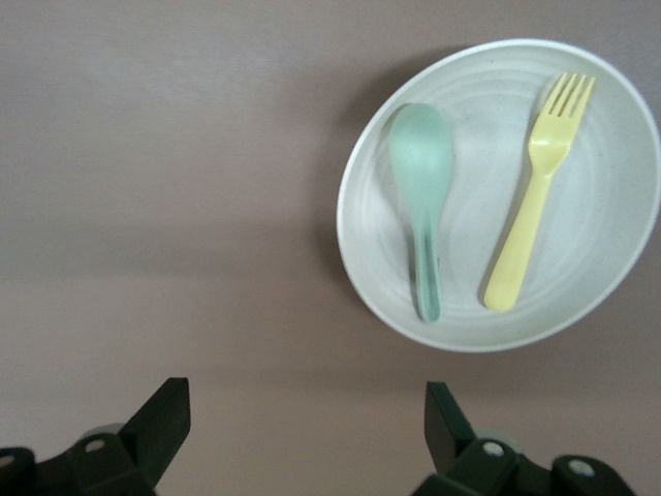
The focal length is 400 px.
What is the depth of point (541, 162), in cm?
25.4
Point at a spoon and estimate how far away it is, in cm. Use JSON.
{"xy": [421, 176], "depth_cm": 24.4}
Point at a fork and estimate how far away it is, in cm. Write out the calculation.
Position in the image: (533, 211)
Endpoints: (490, 309), (574, 73)
Apparent span = sqrt((574 - 490)^2 + (309 - 73)^2) = 251 px
True span ≈ 16.2 cm
Depth = focal length * true span / apparent span = 400 * 16.2 / 251 = 25.8 cm
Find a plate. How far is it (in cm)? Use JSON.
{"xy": [610, 257], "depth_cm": 27.5}
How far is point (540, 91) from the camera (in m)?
0.244
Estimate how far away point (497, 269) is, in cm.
28.4
